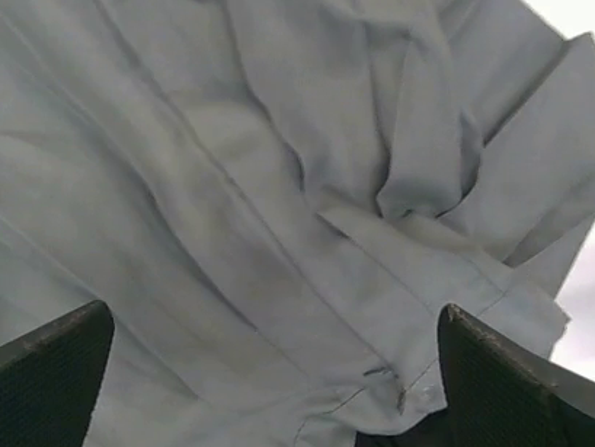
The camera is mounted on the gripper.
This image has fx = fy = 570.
Pick the farther one: the spot at 506,370 or the spot at 170,264.
Answer:
The spot at 170,264.
Given 0.2 m, is the spot at 536,121 nearer the camera than that? Write 1 for yes and 0 for no.
Answer:
0
How far away does the spot at 399,137 sit from the point where this was shot (metres)?
Answer:
Approximately 0.357 m.
Quick one: depth of the spot at 438,166 (metres)?
Answer:
Approximately 0.359 m.
Please verify whether the lens is less than 0.3 m from the spot at 576,197. Write 1 for yes and 0 for no.
Answer:
0
How far off is the spot at 536,121 from the spot at 438,166 (metres)?
Answer:
Approximately 0.078 m.
Checking: how far is the spot at 274,300 from my camera right now (metres)?
Answer:
Approximately 0.344 m.
